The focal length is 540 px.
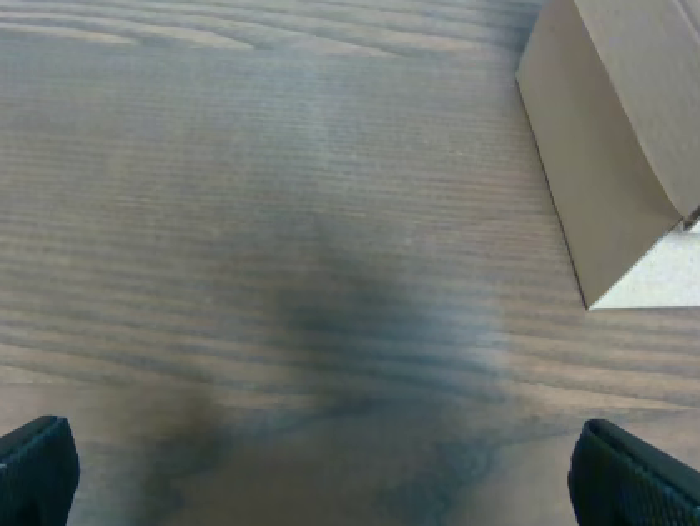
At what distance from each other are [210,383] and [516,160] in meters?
0.17

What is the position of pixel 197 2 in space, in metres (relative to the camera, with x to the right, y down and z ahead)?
(-0.086, -0.146, 0.295)

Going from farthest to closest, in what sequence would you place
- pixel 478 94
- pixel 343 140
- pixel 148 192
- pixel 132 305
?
pixel 478 94, pixel 343 140, pixel 148 192, pixel 132 305

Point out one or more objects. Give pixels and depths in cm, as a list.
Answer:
- container [632, 115]: 17.7 cm

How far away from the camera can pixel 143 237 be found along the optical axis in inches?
8.55

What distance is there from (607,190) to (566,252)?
38mm

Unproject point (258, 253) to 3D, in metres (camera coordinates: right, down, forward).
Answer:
(-0.037, -0.004, 0.217)

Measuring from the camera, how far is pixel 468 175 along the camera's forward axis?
0.805 feet

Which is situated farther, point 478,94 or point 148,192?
point 478,94

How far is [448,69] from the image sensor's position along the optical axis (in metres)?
0.28

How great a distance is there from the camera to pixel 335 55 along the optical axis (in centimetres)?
28.0

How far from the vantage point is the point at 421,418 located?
0.621 ft

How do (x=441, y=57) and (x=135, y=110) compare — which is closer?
(x=135, y=110)

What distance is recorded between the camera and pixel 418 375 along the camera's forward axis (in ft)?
0.65

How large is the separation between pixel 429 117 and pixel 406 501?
0.17 meters

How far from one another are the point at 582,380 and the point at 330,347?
0.09m

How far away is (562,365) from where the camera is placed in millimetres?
203

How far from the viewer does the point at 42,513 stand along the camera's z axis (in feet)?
0.27
